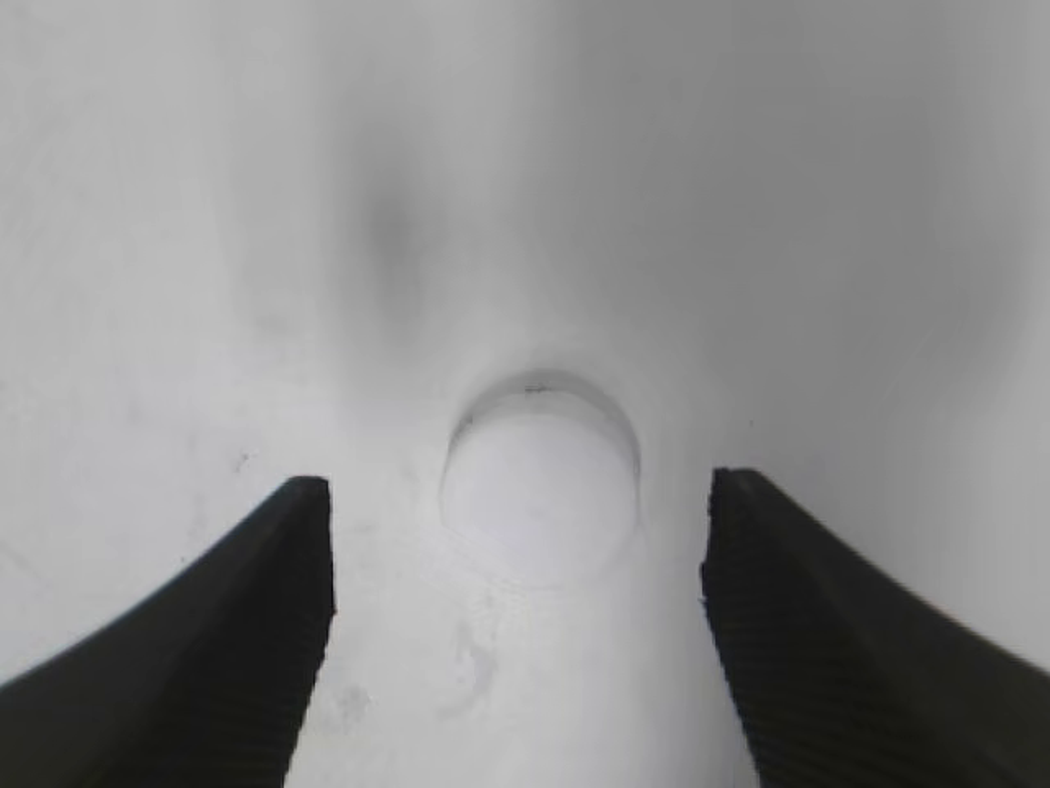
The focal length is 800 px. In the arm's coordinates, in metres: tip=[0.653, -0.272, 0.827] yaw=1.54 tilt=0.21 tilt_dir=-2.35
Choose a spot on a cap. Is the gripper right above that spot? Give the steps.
Cap: pixel (540, 476)
Where the gripper would land: (544, 447)
Gap right in the picture ≈ -0.001 m
Gap up in the picture ≈ -0.006 m
Picture right, in the arm's axes = (cos(yaw), sin(yaw)) = (cos(1.54), sin(1.54)) = (0.031, 1.000)
Picture up, in the arm's axes = (-sin(yaw), cos(yaw)) = (-1.000, 0.031)
Move = gap right · picture right + gap up · picture up = -0.001 · (0.031, 1.000) + (-0.006) · (-1.000, 0.031) = (0.006, -0.001) m
Target = tip + move = (0.653, -0.272) + (0.006, -0.001) = (0.659, -0.273) m
Distance to move = √(0.006² + (-0.001)²) = 0.006 m
Lined up (within 0.02 m)? 0.006 < 0.02, so yes
